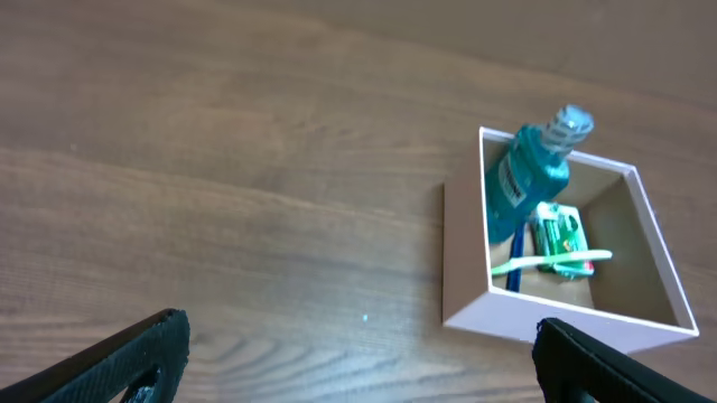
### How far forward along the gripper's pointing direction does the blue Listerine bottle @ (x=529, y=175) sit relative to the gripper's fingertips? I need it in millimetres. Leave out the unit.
247

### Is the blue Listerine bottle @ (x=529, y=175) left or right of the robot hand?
right

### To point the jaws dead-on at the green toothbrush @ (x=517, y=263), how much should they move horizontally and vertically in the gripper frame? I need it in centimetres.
17.5 right, 16.6 down

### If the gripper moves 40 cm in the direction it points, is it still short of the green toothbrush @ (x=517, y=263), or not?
no

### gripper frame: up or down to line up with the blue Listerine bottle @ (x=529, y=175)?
down

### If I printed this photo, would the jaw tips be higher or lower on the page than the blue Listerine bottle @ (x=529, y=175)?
lower

